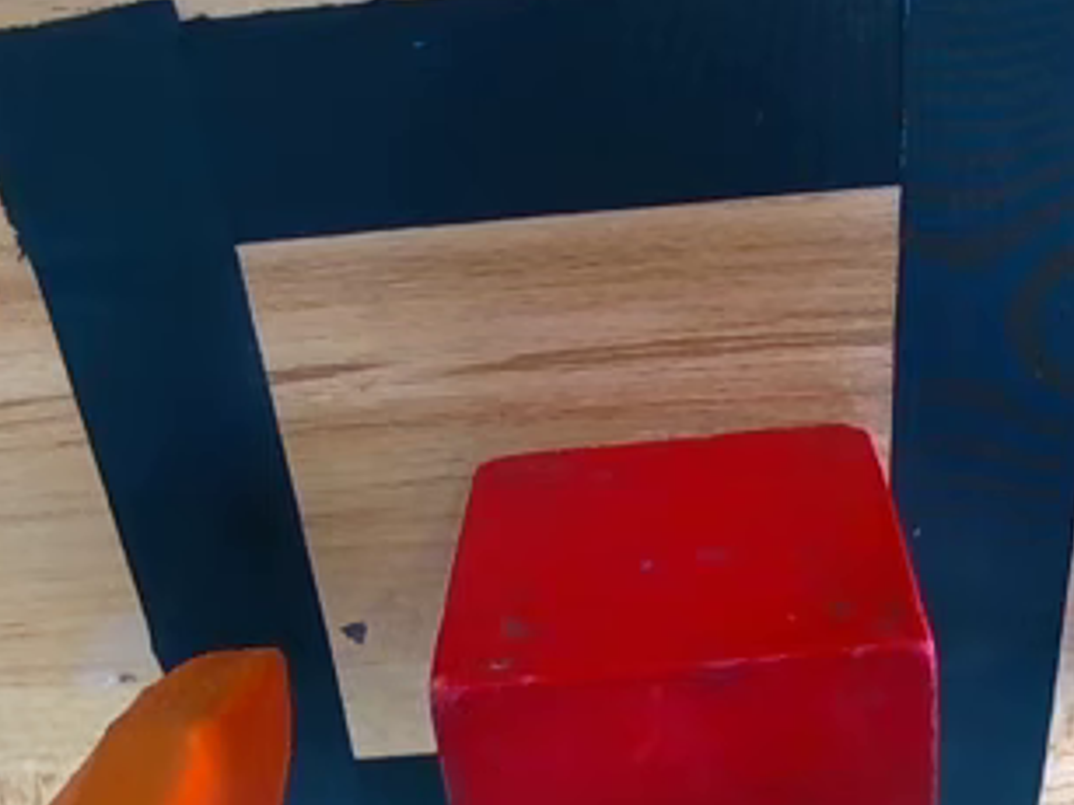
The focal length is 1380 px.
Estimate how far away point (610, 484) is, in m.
0.132
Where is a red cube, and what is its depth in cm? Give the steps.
Pixel: (687, 687)
Opposite edges: (438, 743), (930, 705)
Span in pixels = √((930 − 438)² + (743 − 705)²) = 493 px
Real span ≈ 3.8 cm
Depth = focal length × real span / span in pixels = 1380 × 3.8 / 493 = 10.6 cm
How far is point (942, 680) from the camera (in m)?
0.156
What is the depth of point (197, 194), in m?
0.127
